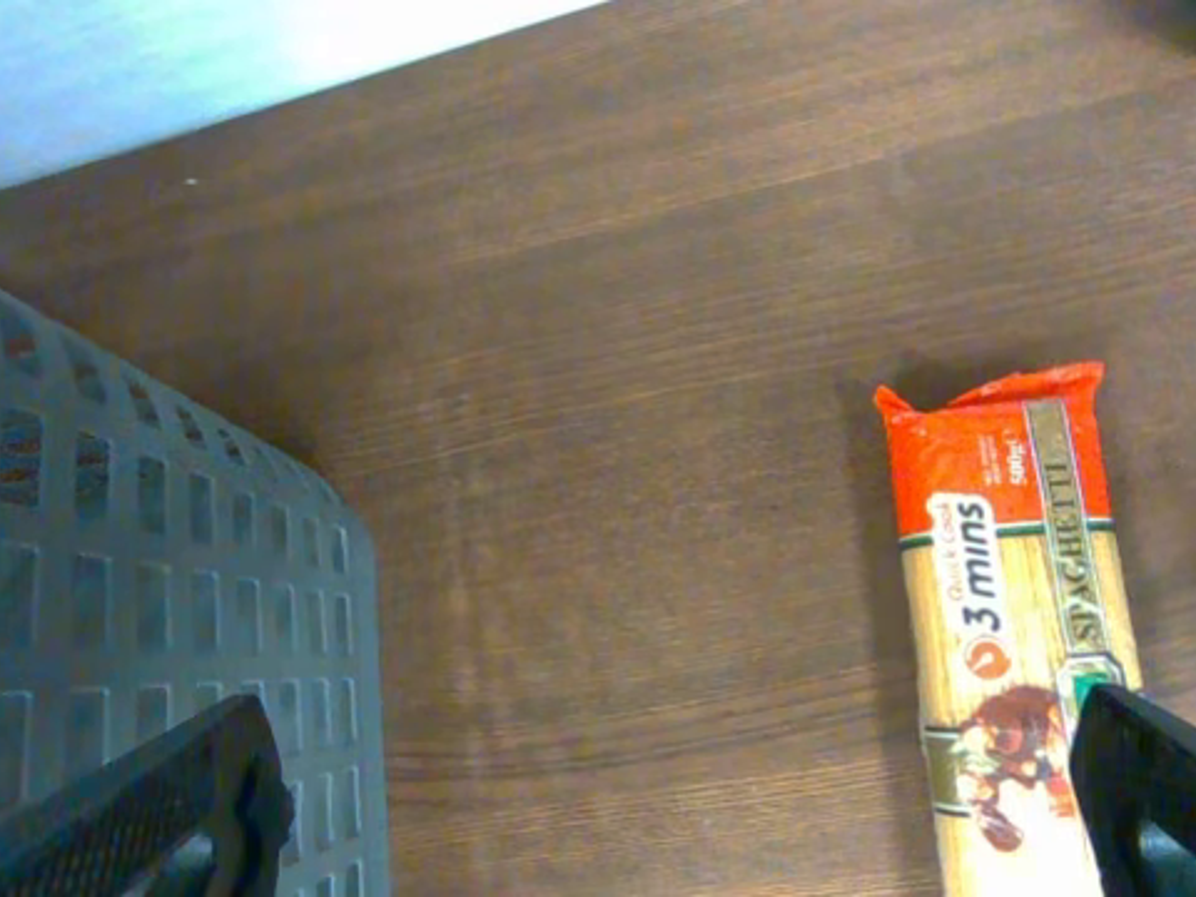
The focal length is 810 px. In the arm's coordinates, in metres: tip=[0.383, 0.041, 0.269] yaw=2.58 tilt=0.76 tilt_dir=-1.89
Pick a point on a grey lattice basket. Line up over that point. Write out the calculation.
Grey lattice basket: pixel (125, 574)
Spot straight below the gripper: (813, 695)
Offset right in the picture ≈ -0.182 m
Offset up in the picture ≈ 0.032 m
Picture right, in the arm's axes = (cos(yaw), sin(yaw)) = (cos(2.58), sin(2.58)) = (-0.846, 0.533)
Picture up, in the arm's axes = (-sin(yaw), cos(yaw)) = (-0.533, -0.846)
Move = offset right × picture right + offset up × picture up = -0.182 × (-0.846, 0.533) + 0.032 × (-0.533, -0.846) = (0.137, -0.124) m
Goal = tip + move = (0.383, 0.041) + (0.137, -0.124) = (0.520, -0.083) m
Length of the move = √(0.137² + (-0.124)²) = 0.185 m
Lined up before moving (within 0.02 m)? 0.185 ≥ 0.02, so no
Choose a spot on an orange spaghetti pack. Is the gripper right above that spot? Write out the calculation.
Orange spaghetti pack: pixel (1002, 489)
Spot straight below the gripper: (813, 695)
Offset right in the picture ≈ 0.080 m
Offset up in the picture ≈ 0.081 m
Picture right, in the arm's axes = (cos(yaw), sin(yaw)) = (cos(2.58), sin(2.58)) = (-0.846, 0.533)
Picture up, in the arm's axes = (-sin(yaw), cos(yaw)) = (-0.533, -0.846)
Move = offset right × picture right + offset up × picture up = 0.080 × (-0.846, 0.533) + 0.081 × (-0.533, -0.846) = (-0.111, -0.026) m
Goal = tip + move = (0.383, 0.041) + (-0.111, -0.026) = (0.272, 0.015) m
Length of the move = √((-0.111)² + (-0.026)²) = 0.114 m
Lined up (within 0.02 m)? 0.114 ≥ 0.02, so no
